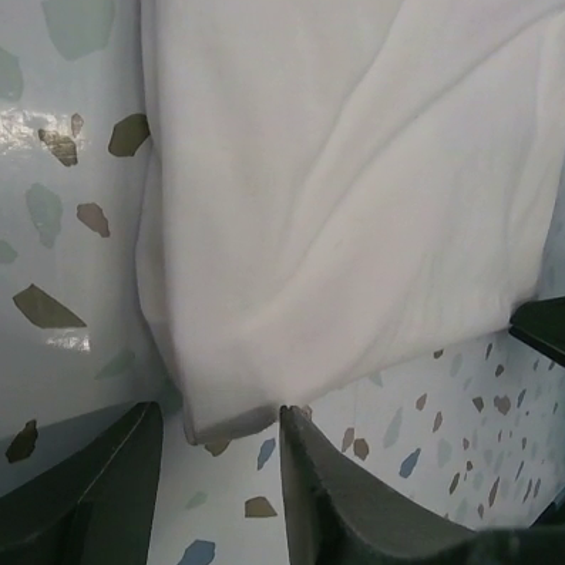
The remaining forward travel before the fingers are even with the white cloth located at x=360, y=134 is 3.1 in.
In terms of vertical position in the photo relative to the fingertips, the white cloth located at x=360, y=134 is further up.
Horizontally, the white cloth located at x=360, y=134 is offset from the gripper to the right.
